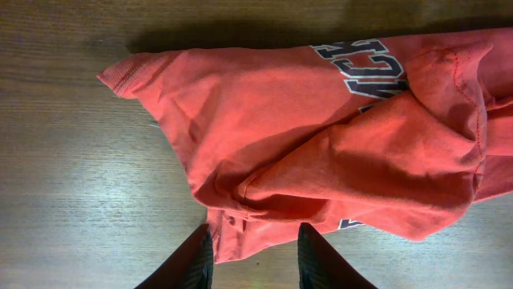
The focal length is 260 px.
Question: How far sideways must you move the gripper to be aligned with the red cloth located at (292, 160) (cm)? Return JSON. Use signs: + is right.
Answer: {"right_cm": 2.5}

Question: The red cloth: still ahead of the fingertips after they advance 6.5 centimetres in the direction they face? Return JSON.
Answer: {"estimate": true}

